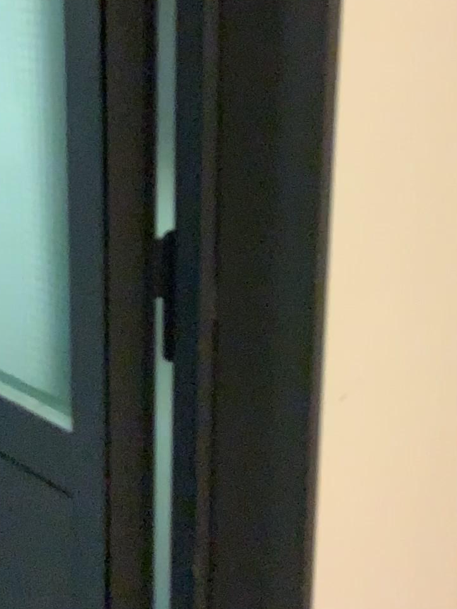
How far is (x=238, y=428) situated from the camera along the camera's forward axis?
3.48 ft

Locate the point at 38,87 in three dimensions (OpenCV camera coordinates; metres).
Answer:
(-0.20, -0.23, 1.09)

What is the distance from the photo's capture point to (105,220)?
108cm

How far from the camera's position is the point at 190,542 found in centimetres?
114

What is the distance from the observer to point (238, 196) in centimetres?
98

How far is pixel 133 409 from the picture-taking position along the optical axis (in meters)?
1.15

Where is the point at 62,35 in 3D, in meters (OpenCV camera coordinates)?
(-0.17, -0.28, 1.03)

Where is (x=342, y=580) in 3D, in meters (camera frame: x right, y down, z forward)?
(0.14, 0.34, 1.29)

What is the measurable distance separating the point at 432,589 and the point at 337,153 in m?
0.98

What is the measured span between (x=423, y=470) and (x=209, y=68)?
32.1 inches

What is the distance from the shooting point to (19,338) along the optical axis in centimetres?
123

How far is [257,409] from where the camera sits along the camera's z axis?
1.05m

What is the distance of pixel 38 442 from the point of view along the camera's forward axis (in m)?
1.23

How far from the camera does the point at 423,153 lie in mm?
1279
